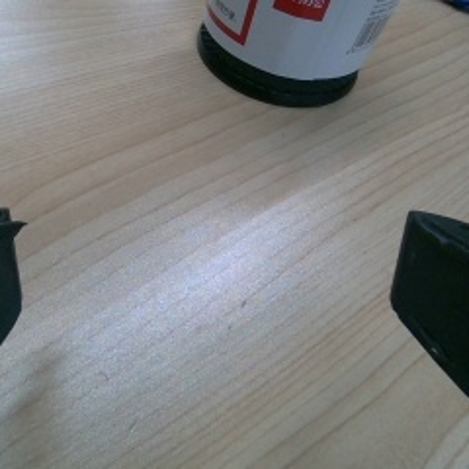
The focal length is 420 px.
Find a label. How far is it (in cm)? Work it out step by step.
Position in the image: (305, 40)
Edges: (215, 40), (376, 40)
Span in pixels = 376 - 215 = 161 px
Real span ~ 6.8 cm
Distance from the camera = focal length * real span / span in pixels = 420 * 6.8 / 161 = 17.7 cm
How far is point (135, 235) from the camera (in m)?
0.147
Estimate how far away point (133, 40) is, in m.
0.209
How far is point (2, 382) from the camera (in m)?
0.116
